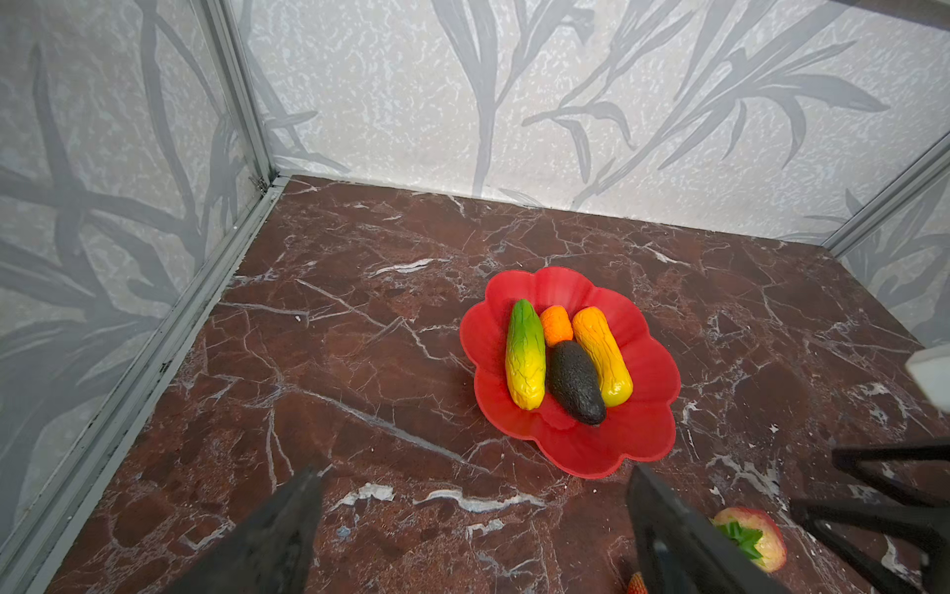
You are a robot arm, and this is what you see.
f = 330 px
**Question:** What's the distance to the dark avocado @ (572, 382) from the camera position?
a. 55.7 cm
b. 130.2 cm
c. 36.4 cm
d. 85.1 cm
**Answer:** c

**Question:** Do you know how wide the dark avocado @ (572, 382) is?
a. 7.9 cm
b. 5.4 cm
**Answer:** b

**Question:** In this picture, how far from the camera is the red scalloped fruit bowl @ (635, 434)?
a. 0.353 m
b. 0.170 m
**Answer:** a

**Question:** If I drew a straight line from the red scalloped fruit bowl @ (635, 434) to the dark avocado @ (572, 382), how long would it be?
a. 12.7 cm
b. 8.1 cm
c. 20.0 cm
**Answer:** b

